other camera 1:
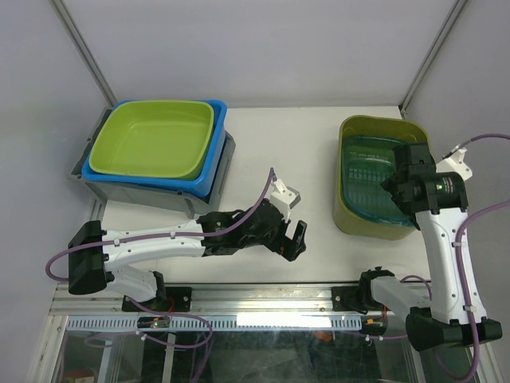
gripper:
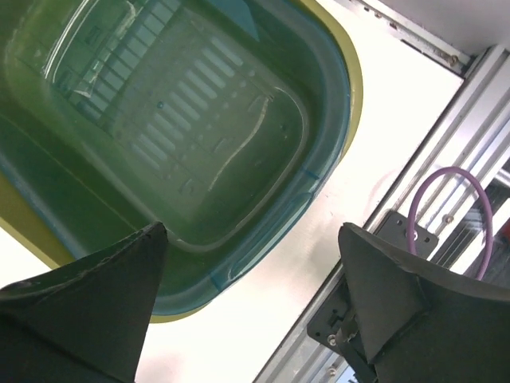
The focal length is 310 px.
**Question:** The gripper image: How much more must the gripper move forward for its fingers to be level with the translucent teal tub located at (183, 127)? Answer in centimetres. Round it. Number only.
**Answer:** 21

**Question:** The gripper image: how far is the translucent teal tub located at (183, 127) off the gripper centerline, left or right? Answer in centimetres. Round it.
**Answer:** 9 left

